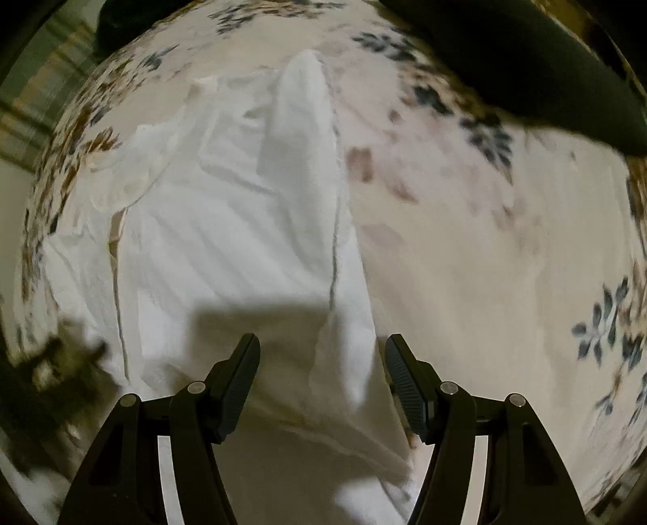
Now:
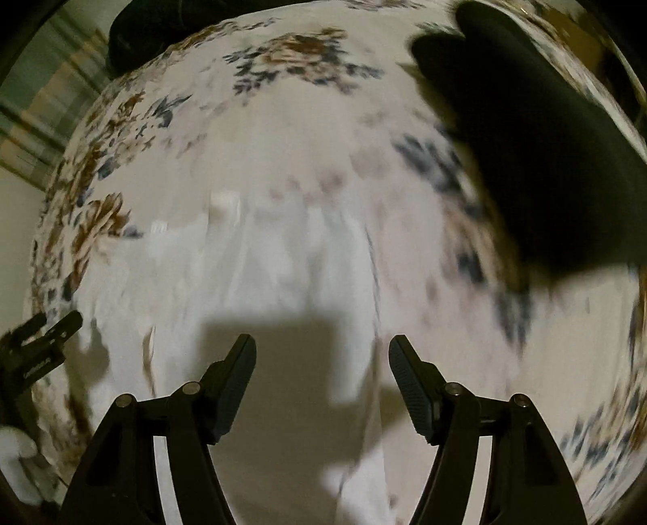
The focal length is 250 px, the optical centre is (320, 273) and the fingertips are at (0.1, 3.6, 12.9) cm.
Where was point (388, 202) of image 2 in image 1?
[346, 66]
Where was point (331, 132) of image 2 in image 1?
[299, 37]
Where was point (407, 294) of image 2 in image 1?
[369, 116]
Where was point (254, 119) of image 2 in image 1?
[234, 44]
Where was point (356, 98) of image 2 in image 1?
[320, 19]
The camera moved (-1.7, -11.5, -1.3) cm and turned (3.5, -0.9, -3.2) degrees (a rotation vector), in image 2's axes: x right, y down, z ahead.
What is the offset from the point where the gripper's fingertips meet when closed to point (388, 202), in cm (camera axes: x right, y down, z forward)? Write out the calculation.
Same point in image 1: (346, 66)
Lens distortion: too large to triangulate
Depth ≈ 18.6 cm
Right of the camera ≈ 5.4 cm
Down from the camera ≈ -5.5 cm
From the fingertips = (right, down, depth) − fingertips = (5.4, -5.5, 18.6) − (0.1, 3.6, 12.9) = (5.3, -9.1, 5.7) cm
Is that point where the fingertips would close? no
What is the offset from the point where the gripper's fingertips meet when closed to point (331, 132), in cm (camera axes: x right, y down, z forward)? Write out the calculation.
Same point in image 1: (299, 37)
Lens distortion: too large to triangulate
Depth ≈ 20.9 cm
Right of the camera ≈ 1.0 cm
Down from the camera ≈ -13.3 cm
From the fingertips = (right, down, depth) − fingertips = (1.0, -13.3, 20.9) − (0.1, 3.6, 12.9) = (0.9, -16.9, 8.0) cm
Is that point where the fingertips would close? no
